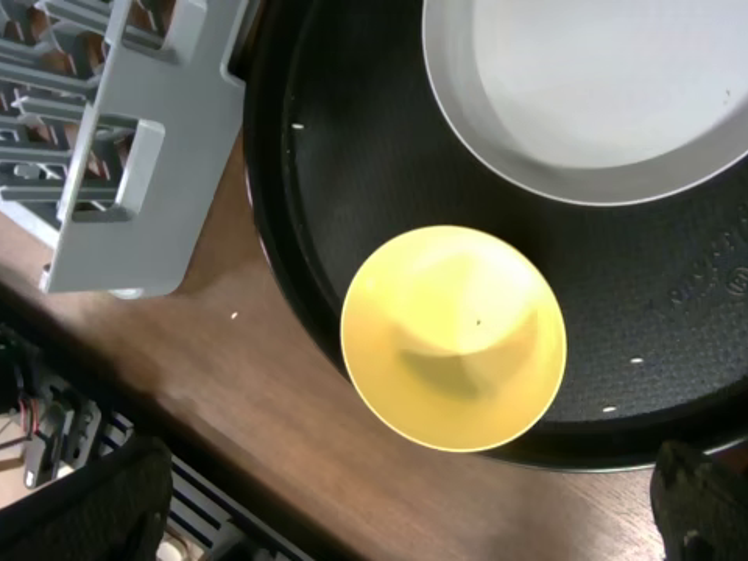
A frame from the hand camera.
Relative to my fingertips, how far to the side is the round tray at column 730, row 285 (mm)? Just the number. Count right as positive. +165
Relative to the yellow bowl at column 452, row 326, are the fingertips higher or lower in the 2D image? lower
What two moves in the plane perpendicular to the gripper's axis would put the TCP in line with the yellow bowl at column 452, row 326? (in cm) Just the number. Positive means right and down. (+2.5, +8.2)
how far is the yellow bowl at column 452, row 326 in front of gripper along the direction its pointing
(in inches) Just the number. 7.7
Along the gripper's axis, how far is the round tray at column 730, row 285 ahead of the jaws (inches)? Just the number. 6.5
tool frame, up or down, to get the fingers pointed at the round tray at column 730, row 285 down
